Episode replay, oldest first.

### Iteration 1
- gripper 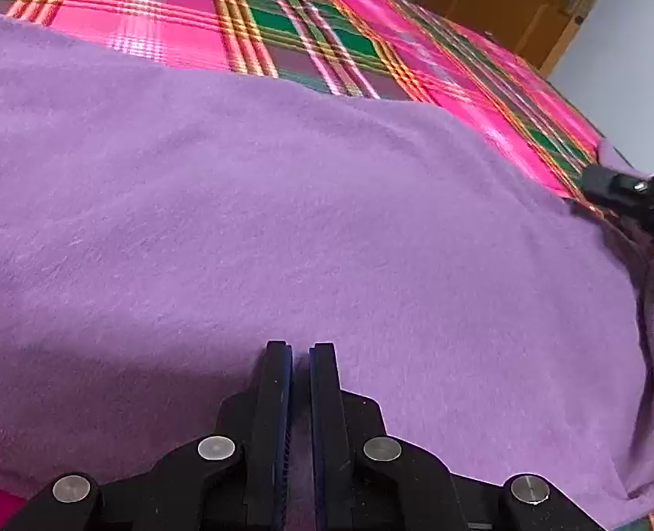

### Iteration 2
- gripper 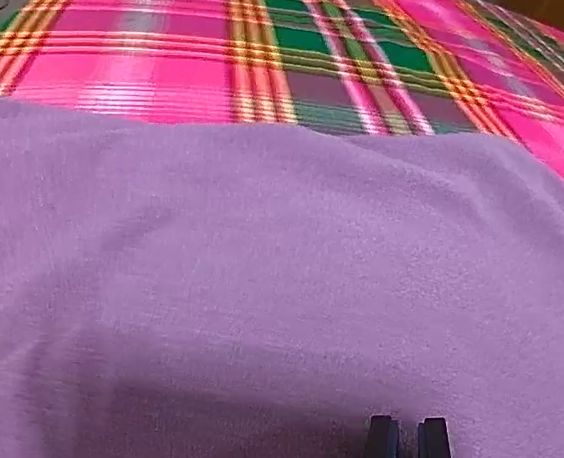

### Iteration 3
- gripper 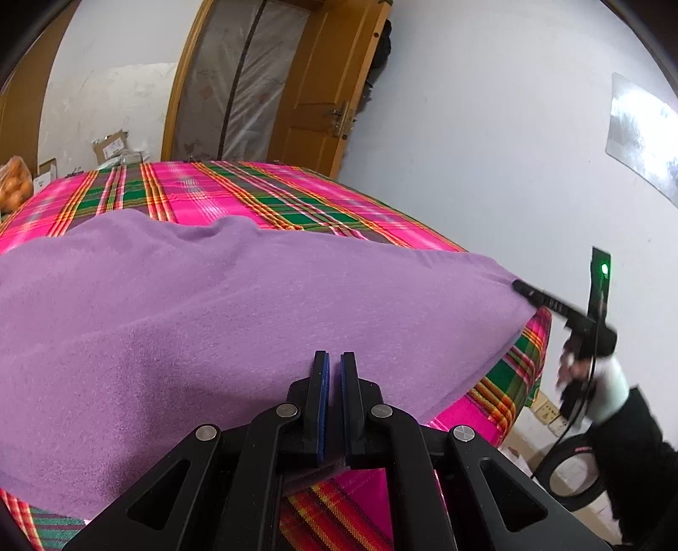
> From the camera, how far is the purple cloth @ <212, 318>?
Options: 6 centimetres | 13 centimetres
13 centimetres
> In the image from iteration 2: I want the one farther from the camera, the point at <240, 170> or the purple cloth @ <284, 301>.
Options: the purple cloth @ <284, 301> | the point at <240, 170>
the point at <240, 170>
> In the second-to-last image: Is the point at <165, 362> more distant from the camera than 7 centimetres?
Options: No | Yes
Yes
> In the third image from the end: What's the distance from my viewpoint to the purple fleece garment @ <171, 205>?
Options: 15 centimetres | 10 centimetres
15 centimetres
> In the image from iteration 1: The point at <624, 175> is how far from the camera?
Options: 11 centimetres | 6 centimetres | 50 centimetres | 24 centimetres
24 centimetres
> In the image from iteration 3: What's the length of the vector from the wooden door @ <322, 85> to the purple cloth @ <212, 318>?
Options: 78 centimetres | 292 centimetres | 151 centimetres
151 centimetres
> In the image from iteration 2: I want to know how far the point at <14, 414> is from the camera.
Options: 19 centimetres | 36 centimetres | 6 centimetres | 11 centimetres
11 centimetres
